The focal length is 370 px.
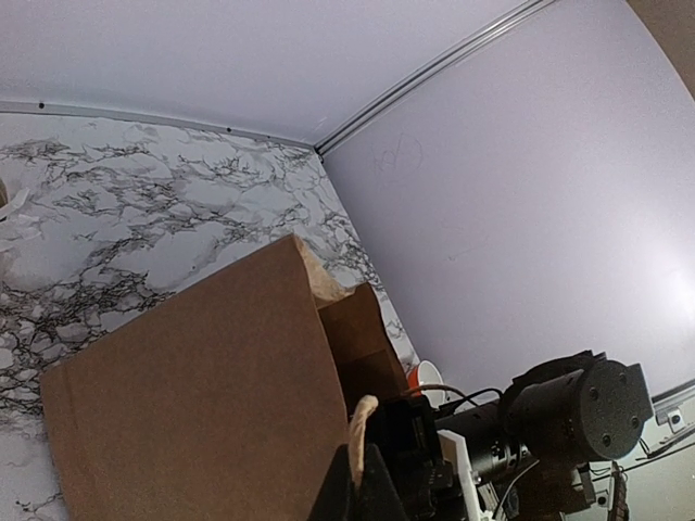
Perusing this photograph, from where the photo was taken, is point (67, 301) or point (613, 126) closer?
point (67, 301)

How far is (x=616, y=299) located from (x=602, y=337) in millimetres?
99

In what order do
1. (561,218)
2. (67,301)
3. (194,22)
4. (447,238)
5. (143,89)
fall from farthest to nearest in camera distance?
1. (447,238)
2. (561,218)
3. (143,89)
4. (194,22)
5. (67,301)

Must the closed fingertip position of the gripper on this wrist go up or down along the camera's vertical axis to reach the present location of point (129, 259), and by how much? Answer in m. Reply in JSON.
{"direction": "up", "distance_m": 0.063}

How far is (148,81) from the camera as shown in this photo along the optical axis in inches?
19.21

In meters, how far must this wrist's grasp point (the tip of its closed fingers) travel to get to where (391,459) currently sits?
0.115

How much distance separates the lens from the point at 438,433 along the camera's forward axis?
19.8cm

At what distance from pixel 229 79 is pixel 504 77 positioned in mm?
643

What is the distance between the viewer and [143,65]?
17.73 inches

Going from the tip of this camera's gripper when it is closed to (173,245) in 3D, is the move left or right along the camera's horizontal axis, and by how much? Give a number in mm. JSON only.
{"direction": "left", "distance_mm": 266}

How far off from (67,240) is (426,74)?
2.855ft

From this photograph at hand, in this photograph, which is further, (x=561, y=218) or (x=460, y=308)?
(x=460, y=308)

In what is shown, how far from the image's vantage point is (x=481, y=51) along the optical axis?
0.791 m

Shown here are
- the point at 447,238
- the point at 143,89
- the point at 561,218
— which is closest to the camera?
the point at 143,89

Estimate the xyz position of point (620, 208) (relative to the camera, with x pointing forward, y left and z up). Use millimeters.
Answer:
(688, -616, 136)

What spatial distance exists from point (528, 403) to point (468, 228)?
28.35 inches

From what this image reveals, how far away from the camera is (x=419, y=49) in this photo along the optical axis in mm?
767

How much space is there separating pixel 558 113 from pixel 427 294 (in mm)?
573

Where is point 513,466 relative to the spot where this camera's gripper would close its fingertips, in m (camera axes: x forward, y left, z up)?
(0.117, -0.108, -0.082)

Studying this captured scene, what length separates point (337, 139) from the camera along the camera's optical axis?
3.290 ft

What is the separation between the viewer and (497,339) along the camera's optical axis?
2.863ft

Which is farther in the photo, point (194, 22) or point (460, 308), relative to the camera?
point (460, 308)

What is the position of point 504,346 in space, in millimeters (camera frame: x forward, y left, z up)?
(867, -382, -201)

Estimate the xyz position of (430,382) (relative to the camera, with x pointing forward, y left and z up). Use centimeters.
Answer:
(82.0, -17.9, -26.9)

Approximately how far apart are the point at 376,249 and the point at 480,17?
2.217 ft

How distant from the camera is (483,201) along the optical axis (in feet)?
2.793

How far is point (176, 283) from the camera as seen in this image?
1.548 ft
